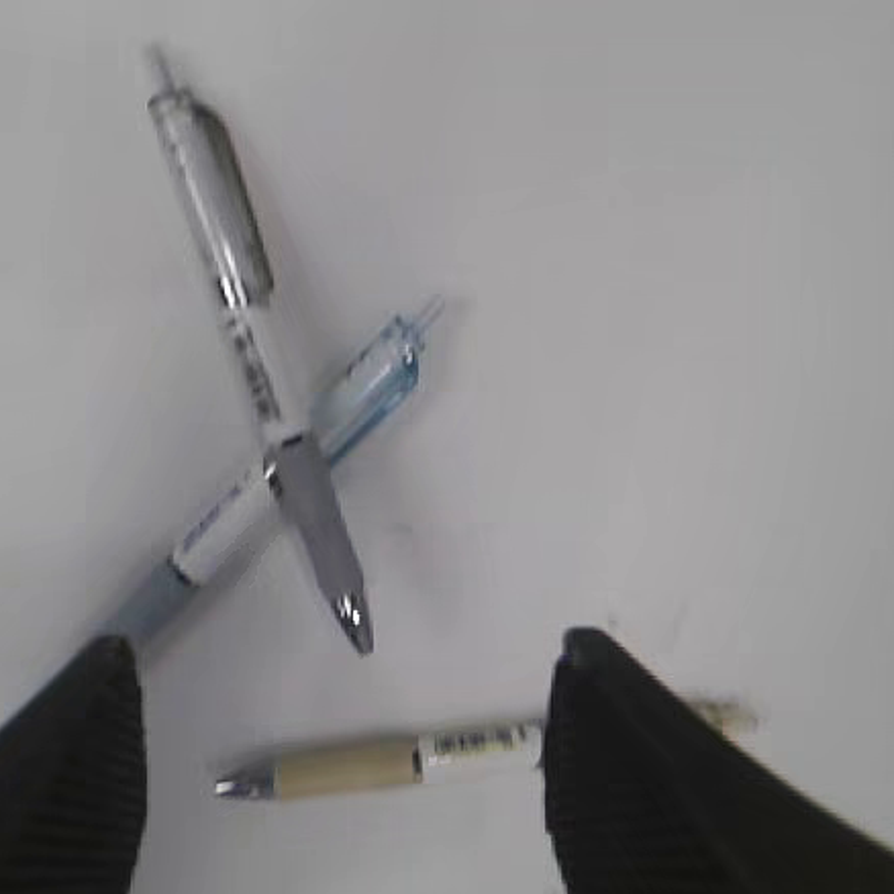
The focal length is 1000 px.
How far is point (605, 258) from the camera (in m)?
0.26
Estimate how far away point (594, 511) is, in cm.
26.9
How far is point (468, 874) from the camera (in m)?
0.29
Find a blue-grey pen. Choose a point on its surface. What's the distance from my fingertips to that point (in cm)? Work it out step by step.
Where the fingertips would meet: at (341, 661), depth ≈ 12.1 cm
Blue-grey pen: at (194, 137), depth ≈ 23.5 cm
Forward = object depth - fingertip depth = 23.5 - 12.1 = 11.4 cm
Right of the fingertips ≈ -3.5 cm
Down from the fingertips ≈ -9.9 cm
Distance = sqrt(forward^2 + right^2 + down^2) = sqrt(11.4^2 + (-3.5)^2 + (-9.9)^2) = 15.5 cm
